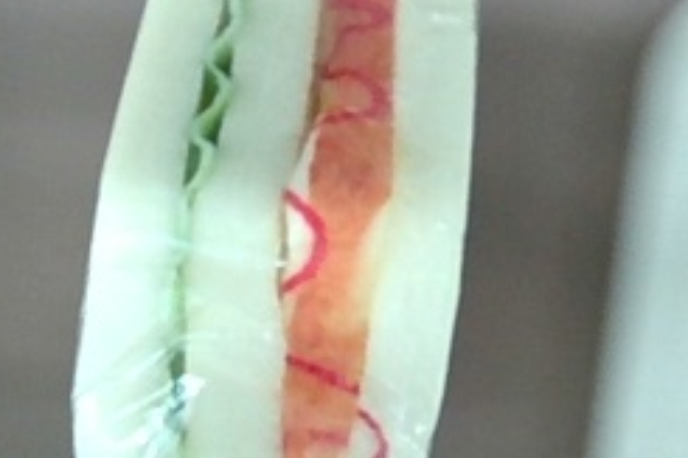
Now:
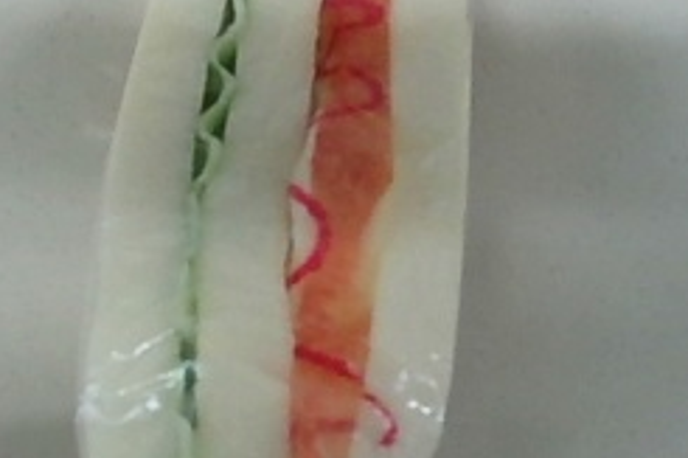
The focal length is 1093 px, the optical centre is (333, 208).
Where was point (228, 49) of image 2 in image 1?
moved
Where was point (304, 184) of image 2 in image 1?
moved
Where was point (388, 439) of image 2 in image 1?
moved
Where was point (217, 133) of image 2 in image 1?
moved
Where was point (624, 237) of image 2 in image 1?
out of view
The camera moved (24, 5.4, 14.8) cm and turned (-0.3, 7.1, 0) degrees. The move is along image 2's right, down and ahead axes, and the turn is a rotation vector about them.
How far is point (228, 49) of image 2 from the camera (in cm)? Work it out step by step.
Same point in image 1: it moved, so can't triangulate
Depth by eye ≈ 14.9 cm
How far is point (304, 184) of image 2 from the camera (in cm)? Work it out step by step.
Same point in image 1: it moved, so can't triangulate
Depth by eye ≈ 14.0 cm
